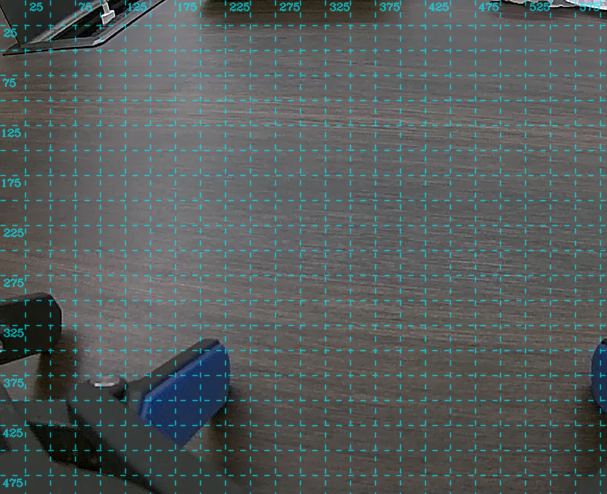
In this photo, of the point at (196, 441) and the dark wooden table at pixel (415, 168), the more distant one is the dark wooden table at pixel (415, 168).
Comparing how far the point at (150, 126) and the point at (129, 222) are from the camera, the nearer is the point at (129, 222).
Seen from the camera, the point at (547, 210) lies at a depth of 0.197 m.
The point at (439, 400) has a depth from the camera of 0.145 m.
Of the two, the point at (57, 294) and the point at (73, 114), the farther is the point at (73, 114).
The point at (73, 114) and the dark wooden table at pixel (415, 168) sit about 0.205 m from each other.
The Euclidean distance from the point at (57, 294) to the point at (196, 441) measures 0.086 m.
